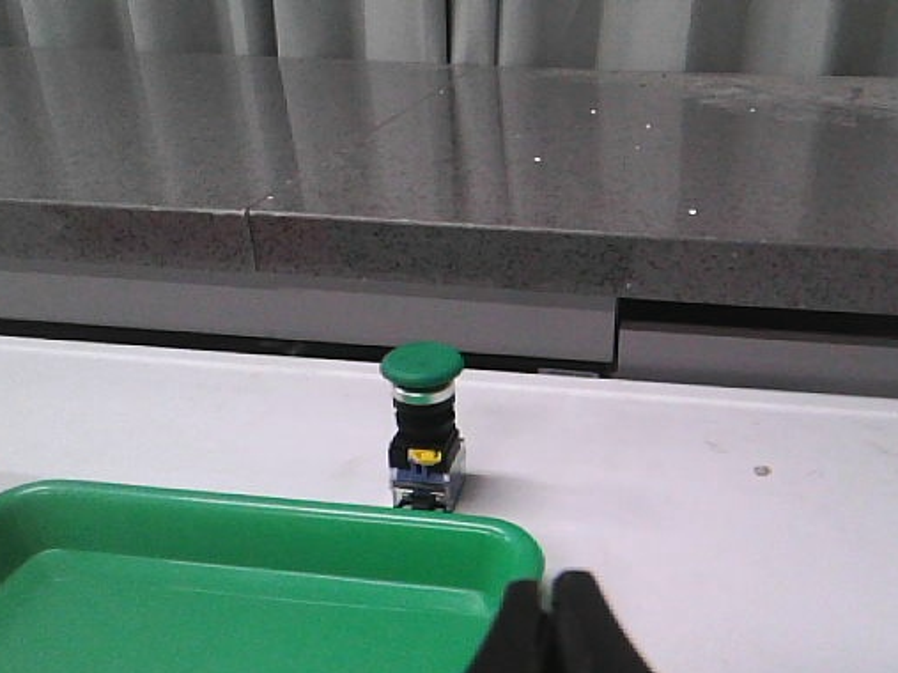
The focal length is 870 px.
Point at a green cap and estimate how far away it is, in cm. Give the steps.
Location: (418, 363)
Opposite edges: (381, 366), (463, 366)
Apparent size = 463 - 381 = 82 px
Real size ≈ 3.7 cm
Depth = focal length × real size / apparent size = 870 × 3.7 / 82 = 39.3 cm
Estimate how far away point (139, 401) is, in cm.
52.1
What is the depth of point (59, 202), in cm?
53.4
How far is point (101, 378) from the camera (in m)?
0.544
